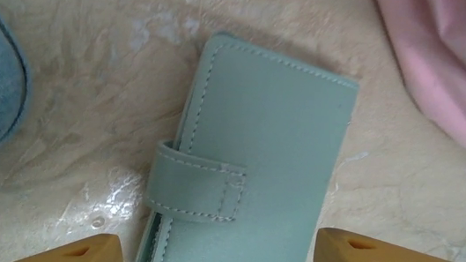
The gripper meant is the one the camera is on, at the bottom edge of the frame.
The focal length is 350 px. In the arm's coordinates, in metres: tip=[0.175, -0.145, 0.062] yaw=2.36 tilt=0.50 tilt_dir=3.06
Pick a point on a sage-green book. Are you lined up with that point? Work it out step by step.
Sage-green book: at (242, 237)
Going straight down, the gripper lands at: (190, 215)
Error right in the picture ≈ 0.020 m
Error up in the picture ≈ -0.014 m
Picture right, in the arm's axes = (cos(yaw), sin(yaw)) = (cos(2.36), sin(2.36)) = (-0.710, 0.704)
Picture up, in the arm's axes = (-sin(yaw), cos(yaw)) = (-0.704, -0.710)
Move = error right × picture right + error up × picture up = 0.020 × (-0.710, 0.704) + (-0.014) × (-0.704, -0.710) = (-0.004, 0.024) m
Target = tip + move = (0.175, -0.145) + (-0.004, 0.024) = (0.171, -0.121) m
Distance to move = √((-0.004)² + 0.024²) = 0.024 m
Lined up (within 0.02 m)? 0.024 ≥ 0.02, so no
